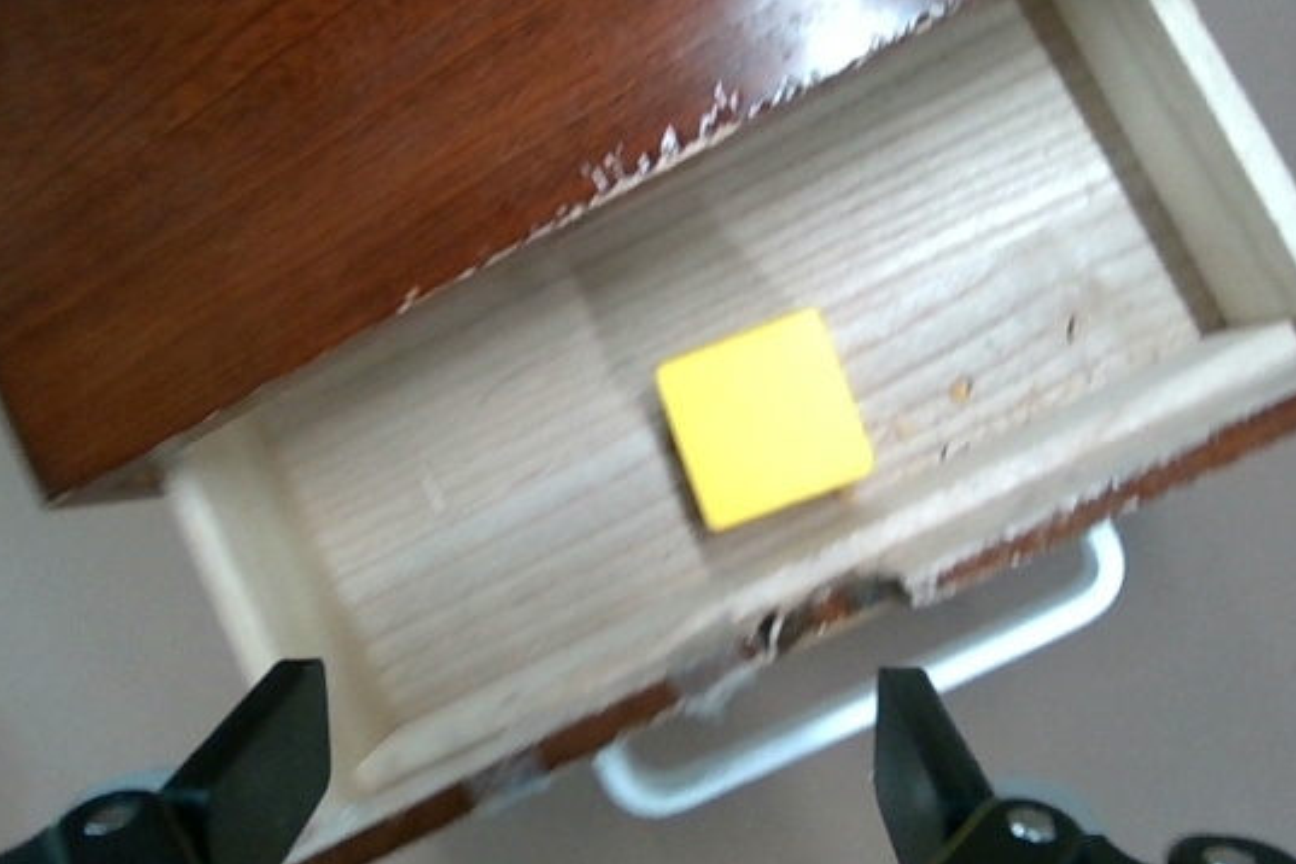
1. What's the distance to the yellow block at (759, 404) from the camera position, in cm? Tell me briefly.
The yellow block at (759, 404) sits 26.2 centimeters from the camera.
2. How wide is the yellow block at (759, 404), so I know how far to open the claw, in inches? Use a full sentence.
To fit around the yellow block at (759, 404), the fingers should spread 2.0 inches.
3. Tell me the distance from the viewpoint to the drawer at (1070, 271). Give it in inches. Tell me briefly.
The drawer at (1070, 271) sits 12.0 inches from the camera.
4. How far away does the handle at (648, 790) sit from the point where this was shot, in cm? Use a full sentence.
Measured from the camera, the handle at (648, 790) is 27.7 centimeters away.
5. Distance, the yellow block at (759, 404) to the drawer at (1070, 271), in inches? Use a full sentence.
The actual distance between the yellow block at (759, 404) and the drawer at (1070, 271) is close to 4.7 inches.
